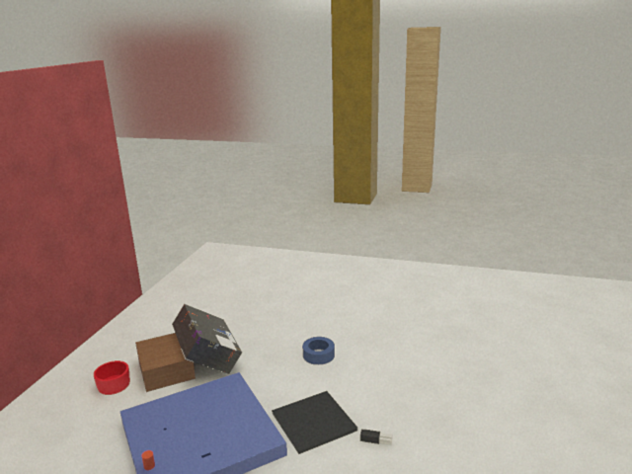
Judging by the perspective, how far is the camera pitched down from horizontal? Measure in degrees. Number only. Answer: 22
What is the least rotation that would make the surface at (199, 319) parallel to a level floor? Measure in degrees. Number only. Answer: 37
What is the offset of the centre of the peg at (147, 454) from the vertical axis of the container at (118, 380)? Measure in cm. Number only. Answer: 20.6
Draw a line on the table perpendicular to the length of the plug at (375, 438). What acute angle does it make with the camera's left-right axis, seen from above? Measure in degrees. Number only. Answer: 76
